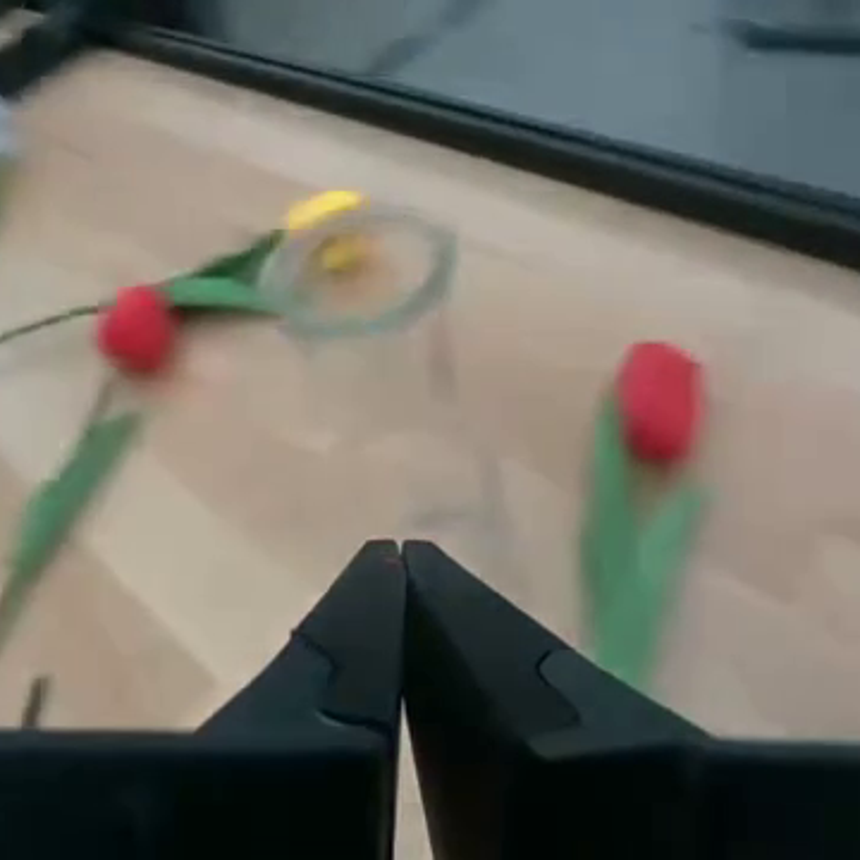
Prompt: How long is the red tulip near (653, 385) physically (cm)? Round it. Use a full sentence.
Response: In the real world, the longest dimension of the red tulip near (653, 385) is about 4 cm.

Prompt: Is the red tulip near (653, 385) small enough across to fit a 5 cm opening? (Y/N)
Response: Y.

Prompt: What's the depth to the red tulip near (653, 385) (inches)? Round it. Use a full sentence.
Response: Looking through the camera, the red tulip near (653, 385) is about 11 in away.

